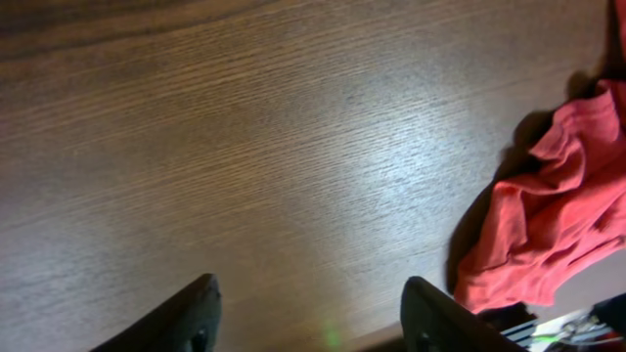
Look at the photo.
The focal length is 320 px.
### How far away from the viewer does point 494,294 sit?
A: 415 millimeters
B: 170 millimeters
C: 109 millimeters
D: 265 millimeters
D: 265 millimeters

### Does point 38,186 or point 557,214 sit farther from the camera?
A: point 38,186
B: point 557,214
B: point 557,214

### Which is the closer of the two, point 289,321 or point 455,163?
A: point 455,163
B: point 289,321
A: point 455,163

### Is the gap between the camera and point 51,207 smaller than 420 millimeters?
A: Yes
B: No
A: Yes

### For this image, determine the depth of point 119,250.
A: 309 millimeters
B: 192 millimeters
B: 192 millimeters

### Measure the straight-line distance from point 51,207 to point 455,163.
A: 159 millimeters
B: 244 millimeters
B: 244 millimeters

